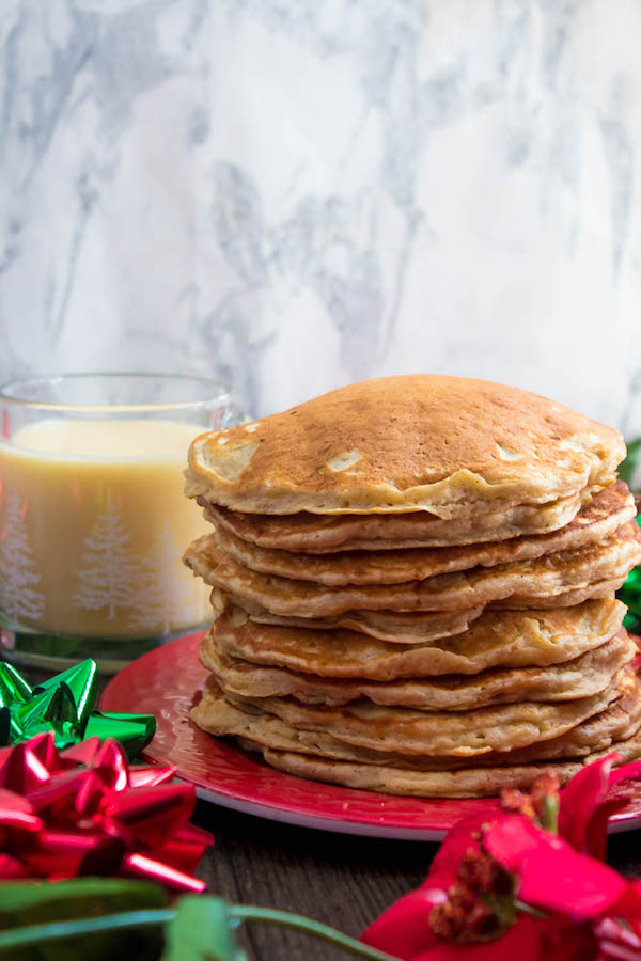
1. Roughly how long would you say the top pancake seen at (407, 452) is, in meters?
0.135 m
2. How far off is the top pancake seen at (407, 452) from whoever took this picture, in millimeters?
495 mm
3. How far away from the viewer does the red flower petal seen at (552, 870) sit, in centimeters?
35.1 cm
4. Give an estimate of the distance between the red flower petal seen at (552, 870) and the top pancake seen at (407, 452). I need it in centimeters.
17.3 cm
